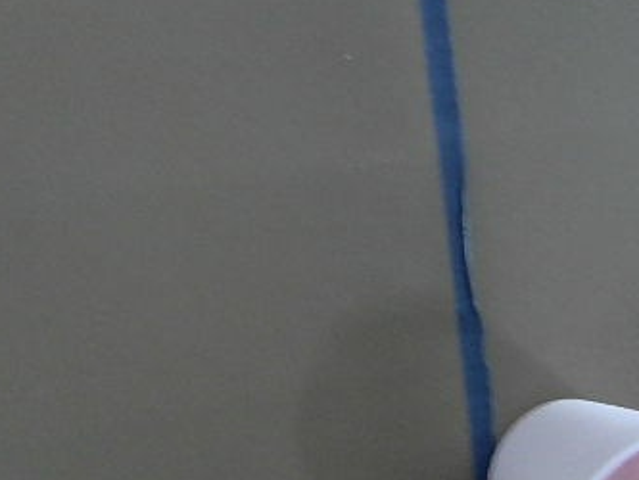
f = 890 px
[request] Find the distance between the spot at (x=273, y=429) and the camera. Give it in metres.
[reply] 0.306 m from the camera.
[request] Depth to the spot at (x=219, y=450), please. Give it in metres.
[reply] It's 0.304 m away.
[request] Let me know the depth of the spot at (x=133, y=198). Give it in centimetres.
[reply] Roughly 29.5 cm.
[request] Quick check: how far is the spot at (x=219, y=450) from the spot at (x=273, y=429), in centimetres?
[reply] Best guess: 1.9 cm.
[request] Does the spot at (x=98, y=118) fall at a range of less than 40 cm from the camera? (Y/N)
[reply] Y
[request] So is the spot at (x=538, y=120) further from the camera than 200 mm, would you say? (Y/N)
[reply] Y
